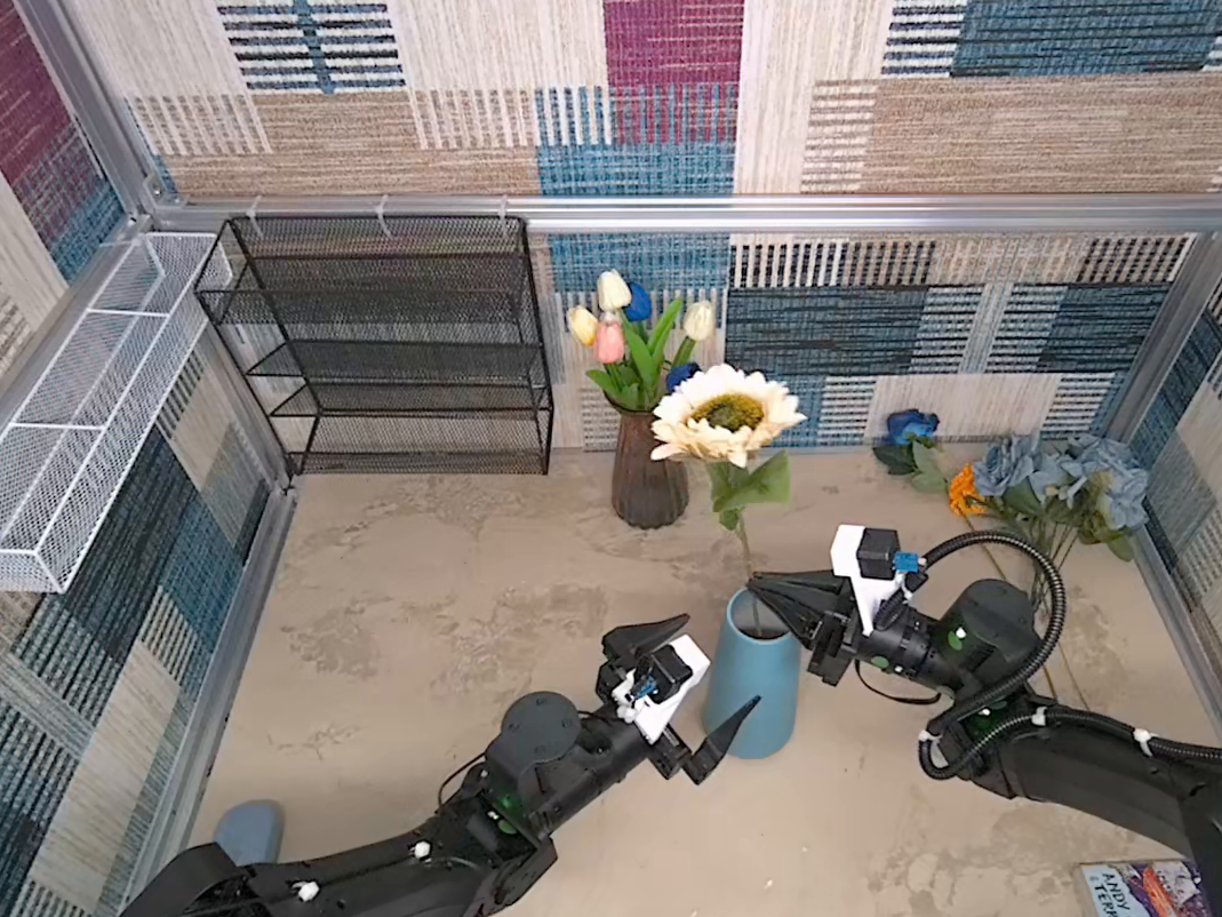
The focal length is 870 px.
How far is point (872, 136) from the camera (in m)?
0.935
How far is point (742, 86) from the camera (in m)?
0.881
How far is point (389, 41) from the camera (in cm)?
83.9
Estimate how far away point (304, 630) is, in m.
1.053
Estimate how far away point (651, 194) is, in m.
0.979
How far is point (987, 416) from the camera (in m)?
1.263
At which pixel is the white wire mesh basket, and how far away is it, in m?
(138, 325), 0.893 m
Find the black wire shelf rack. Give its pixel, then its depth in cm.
(378, 343), 112.9 cm
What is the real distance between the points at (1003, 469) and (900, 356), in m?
0.209
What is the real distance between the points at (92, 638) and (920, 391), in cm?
104.4
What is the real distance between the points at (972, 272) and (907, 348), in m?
0.127
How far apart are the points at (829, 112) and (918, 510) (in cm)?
52.1
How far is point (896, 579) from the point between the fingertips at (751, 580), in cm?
13.7
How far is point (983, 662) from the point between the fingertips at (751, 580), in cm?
20.4
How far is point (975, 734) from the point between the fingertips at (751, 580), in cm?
22.0
